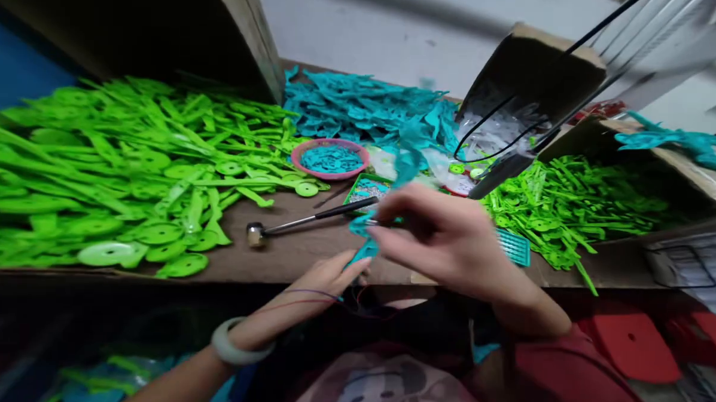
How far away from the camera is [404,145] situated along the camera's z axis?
522 mm

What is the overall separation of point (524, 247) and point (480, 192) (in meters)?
0.241

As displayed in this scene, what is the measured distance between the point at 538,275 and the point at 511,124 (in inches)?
24.60

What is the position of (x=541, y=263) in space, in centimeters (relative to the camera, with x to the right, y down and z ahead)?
(44.3, 20.5, 36.6)

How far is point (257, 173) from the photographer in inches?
19.99

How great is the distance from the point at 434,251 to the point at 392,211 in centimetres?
4.2

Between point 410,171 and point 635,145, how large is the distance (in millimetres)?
478

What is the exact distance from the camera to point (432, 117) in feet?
1.854

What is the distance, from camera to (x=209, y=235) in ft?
1.427

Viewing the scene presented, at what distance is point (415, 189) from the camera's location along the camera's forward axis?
0.110 m

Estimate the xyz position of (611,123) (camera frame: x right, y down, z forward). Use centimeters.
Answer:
(62.8, -26.5, 32.9)

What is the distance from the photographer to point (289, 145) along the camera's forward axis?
0.563 meters

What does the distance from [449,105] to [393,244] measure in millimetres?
784

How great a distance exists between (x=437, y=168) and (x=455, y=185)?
0.259 feet

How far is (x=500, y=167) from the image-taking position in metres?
0.262

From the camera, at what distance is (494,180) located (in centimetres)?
28.9

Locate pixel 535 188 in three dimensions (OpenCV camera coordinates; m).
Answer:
(0.493, -0.050, 0.431)

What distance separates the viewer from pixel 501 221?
420 mm
